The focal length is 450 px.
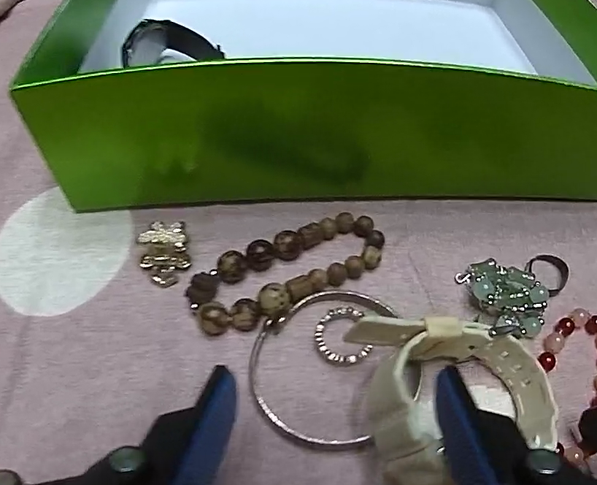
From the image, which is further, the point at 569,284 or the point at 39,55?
the point at 569,284

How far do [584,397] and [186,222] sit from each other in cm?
18.3

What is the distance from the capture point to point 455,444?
9.2cm

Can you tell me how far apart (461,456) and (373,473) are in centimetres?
5.9

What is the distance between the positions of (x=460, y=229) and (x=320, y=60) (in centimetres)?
10.2

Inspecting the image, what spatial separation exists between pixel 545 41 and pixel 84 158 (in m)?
0.279

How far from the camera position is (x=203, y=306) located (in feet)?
0.519

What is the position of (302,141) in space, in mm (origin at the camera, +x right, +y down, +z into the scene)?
(1, -37, 162)

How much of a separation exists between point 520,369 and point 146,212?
0.539ft

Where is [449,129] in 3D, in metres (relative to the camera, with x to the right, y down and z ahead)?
(0.056, -0.043, 0.159)

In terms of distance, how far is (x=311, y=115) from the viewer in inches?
5.94

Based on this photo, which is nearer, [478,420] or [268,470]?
[478,420]

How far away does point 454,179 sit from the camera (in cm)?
18.5

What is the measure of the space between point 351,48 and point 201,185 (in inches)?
5.60

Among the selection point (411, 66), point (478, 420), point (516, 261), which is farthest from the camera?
point (516, 261)

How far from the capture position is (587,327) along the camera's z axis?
0.165 meters

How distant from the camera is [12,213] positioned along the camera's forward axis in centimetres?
18.7

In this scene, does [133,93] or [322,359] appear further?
[322,359]

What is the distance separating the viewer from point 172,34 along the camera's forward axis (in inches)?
9.15

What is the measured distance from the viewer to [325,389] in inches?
5.97

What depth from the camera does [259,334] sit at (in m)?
0.160

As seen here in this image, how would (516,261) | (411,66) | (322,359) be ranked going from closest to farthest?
(411,66)
(322,359)
(516,261)

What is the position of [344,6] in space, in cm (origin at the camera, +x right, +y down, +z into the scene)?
(3.0, -16.8, 28.7)
